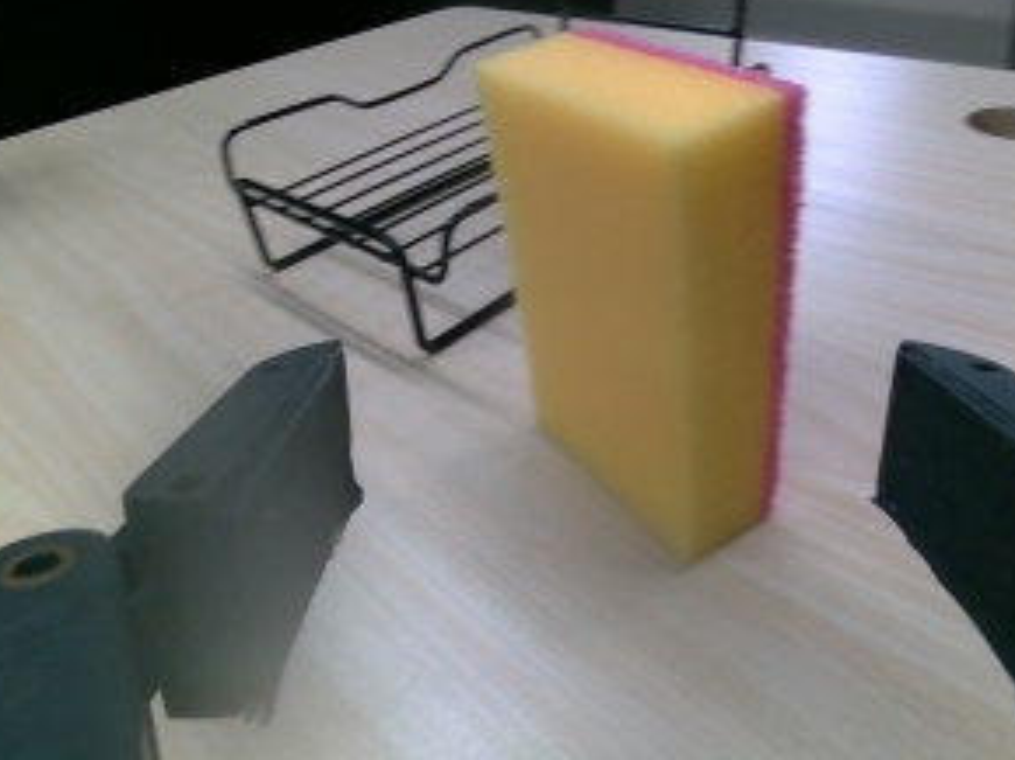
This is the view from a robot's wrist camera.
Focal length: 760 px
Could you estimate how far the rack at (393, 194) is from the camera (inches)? 15.1 in.
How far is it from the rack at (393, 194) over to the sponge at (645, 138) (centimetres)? 27.5 cm.
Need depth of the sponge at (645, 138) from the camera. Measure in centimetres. 12.8 cm.
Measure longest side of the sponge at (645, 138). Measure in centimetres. 11.2 cm.
